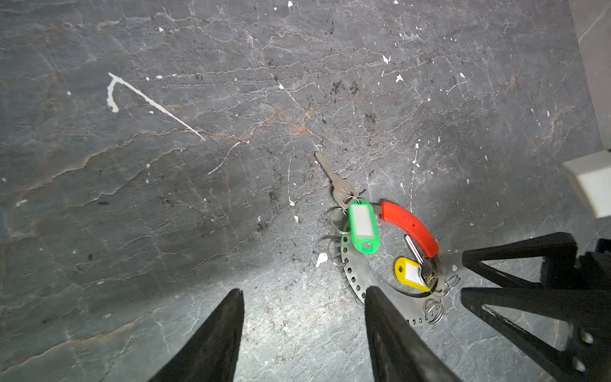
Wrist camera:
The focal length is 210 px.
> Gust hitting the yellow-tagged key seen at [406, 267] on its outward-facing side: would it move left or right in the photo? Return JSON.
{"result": "left"}
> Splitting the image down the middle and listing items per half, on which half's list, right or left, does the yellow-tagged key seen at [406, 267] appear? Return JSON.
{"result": "right"}
